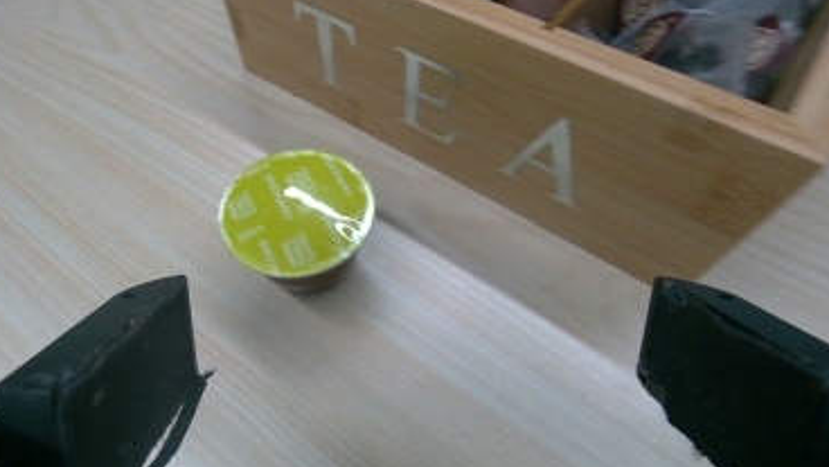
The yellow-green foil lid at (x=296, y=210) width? Close to 5.1 cm.
